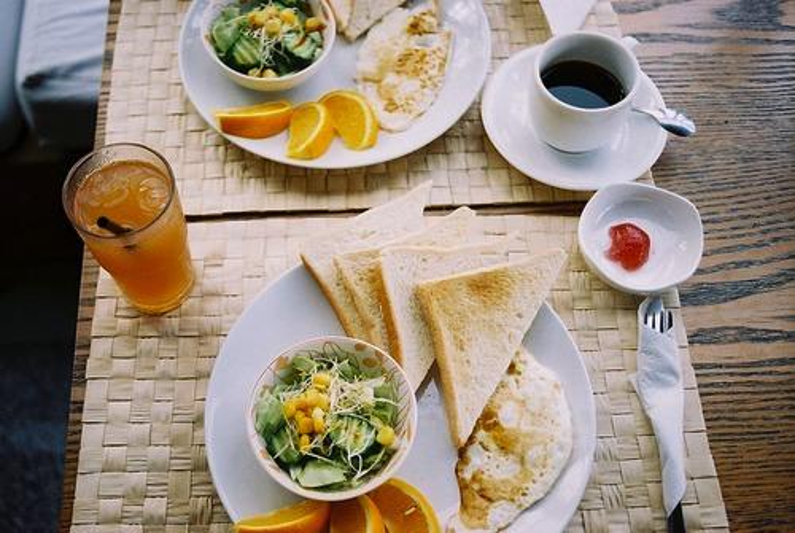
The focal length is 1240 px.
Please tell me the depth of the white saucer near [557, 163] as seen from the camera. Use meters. 0.978
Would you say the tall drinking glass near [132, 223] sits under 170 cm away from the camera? Yep
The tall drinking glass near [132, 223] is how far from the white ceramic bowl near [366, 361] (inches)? 7.6
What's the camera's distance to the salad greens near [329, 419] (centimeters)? 82.1
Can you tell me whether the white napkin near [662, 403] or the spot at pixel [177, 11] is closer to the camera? white napkin near [662, 403]
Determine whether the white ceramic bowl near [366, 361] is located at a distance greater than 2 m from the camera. Nope
